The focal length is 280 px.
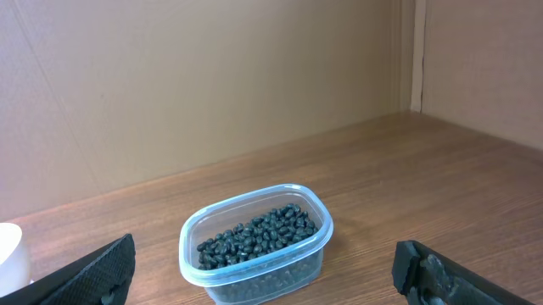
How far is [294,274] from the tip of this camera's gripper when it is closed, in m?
0.203

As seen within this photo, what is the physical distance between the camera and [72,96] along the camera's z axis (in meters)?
0.516

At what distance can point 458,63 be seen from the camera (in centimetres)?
57.2

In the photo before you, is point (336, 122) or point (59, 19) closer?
point (59, 19)

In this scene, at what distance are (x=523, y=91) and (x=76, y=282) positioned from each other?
2.119 ft

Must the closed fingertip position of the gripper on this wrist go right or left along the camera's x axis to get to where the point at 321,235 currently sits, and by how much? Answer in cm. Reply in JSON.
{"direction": "right", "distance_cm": 5.0}

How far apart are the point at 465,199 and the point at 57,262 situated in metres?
0.603

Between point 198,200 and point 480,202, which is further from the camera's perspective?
point 198,200

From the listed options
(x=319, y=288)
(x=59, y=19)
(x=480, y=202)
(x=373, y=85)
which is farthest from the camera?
(x=373, y=85)

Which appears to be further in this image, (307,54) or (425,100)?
(425,100)

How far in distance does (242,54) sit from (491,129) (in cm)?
51.6

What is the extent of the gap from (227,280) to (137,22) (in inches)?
18.90

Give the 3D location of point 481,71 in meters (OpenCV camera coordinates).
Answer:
(0.414, -0.157, 0.530)

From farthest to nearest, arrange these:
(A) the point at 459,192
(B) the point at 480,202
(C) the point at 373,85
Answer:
1. (C) the point at 373,85
2. (A) the point at 459,192
3. (B) the point at 480,202

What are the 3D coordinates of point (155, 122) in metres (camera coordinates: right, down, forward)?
(-0.236, -0.062, 0.573)

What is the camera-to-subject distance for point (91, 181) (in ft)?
1.916

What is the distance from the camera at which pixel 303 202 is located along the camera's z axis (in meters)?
0.342

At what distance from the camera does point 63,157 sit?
552mm

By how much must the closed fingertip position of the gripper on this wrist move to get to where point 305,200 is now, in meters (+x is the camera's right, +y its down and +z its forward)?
(0.046, 0.024, 0.243)

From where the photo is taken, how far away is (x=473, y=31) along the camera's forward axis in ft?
1.735

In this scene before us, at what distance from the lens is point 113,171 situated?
1.928 ft

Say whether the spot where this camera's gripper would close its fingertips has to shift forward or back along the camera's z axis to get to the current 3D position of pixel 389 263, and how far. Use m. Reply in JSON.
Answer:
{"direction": "forward", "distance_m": 0.212}

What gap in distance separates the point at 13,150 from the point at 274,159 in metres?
0.508

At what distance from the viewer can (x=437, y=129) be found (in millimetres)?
587

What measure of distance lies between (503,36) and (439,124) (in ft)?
0.631

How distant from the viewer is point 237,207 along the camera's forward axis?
347mm

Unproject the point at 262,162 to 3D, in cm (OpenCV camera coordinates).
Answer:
(-1.3, 2.2, 59.3)
